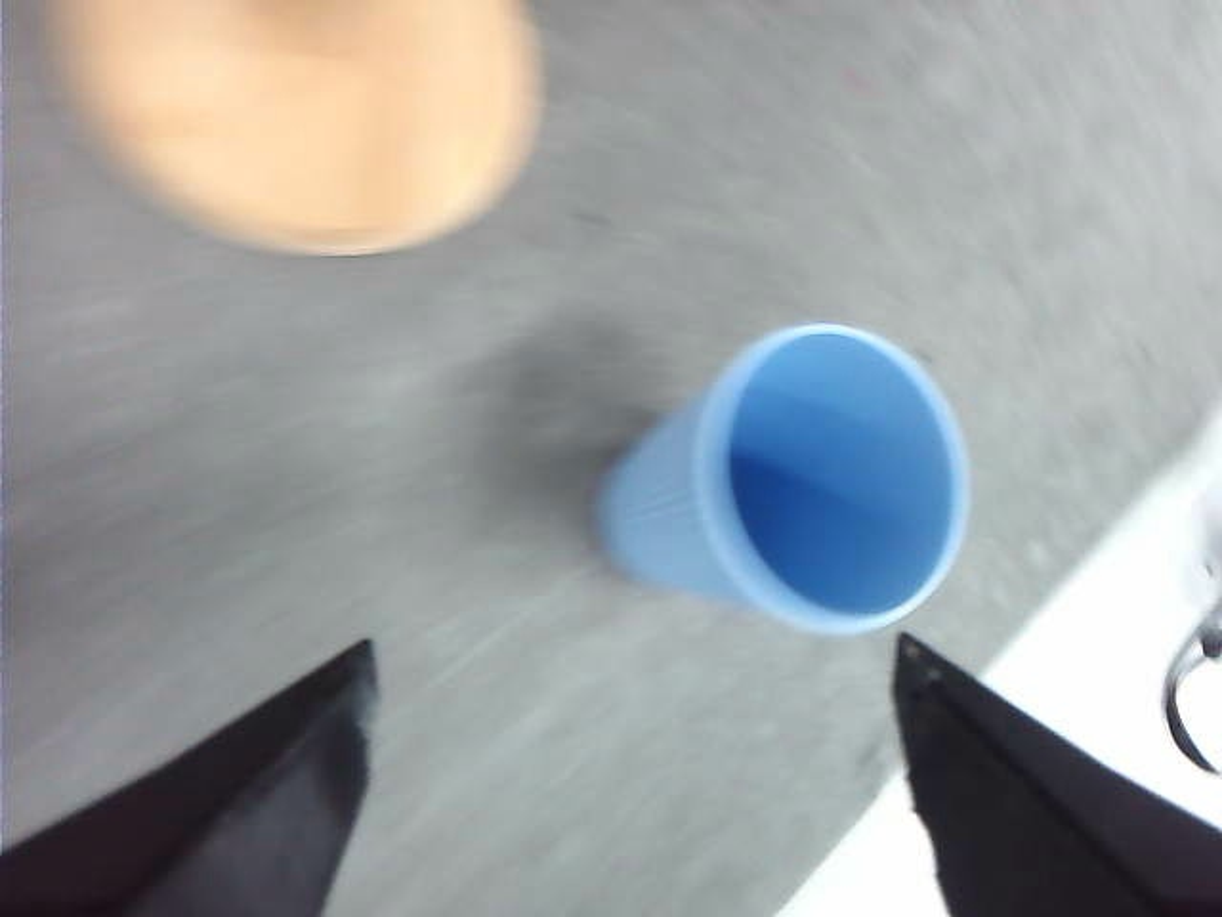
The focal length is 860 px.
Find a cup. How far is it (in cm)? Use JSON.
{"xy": [799, 495], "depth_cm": 30.6}
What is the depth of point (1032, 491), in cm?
40.9
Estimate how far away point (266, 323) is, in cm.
28.8
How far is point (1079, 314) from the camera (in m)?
0.443
